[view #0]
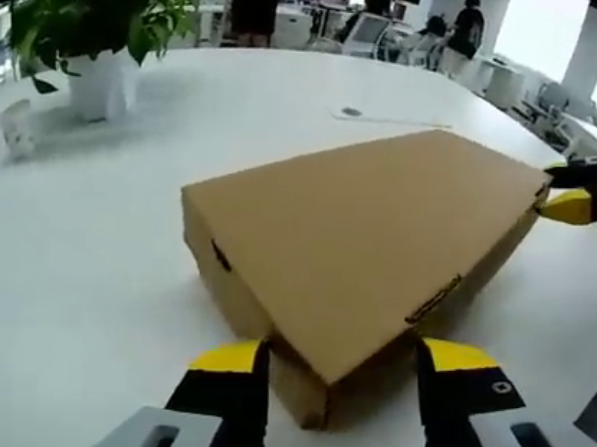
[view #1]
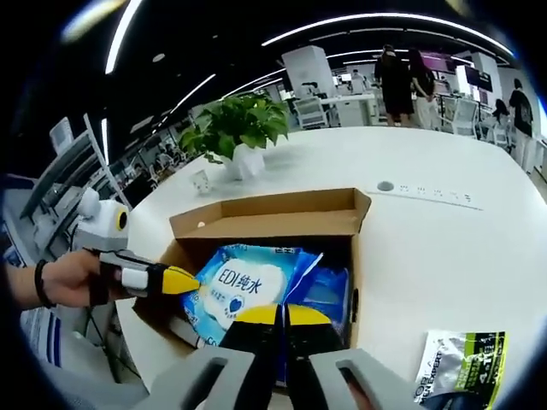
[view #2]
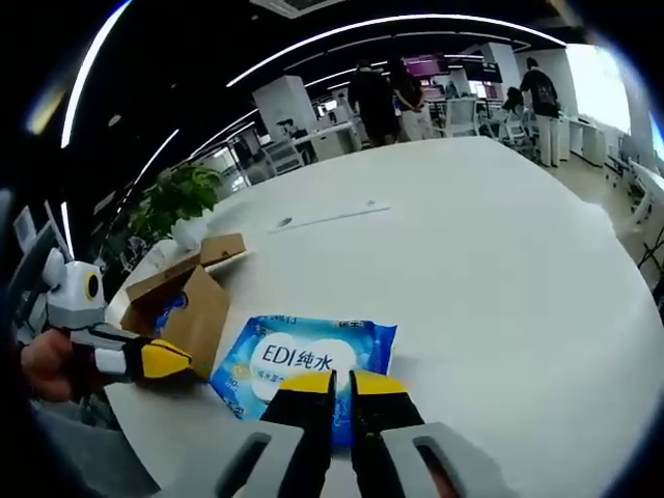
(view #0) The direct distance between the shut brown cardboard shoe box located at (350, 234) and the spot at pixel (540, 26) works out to 6.14 m.
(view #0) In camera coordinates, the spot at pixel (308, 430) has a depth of 0.17 m.
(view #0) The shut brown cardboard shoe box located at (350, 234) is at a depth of 0.15 m.
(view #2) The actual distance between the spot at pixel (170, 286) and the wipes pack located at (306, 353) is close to 0.31 m.
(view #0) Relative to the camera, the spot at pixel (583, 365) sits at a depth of 0.19 m.
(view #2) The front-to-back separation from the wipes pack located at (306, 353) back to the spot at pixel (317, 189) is 0.45 m.
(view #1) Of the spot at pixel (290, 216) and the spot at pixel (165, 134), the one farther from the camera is the spot at pixel (165, 134).
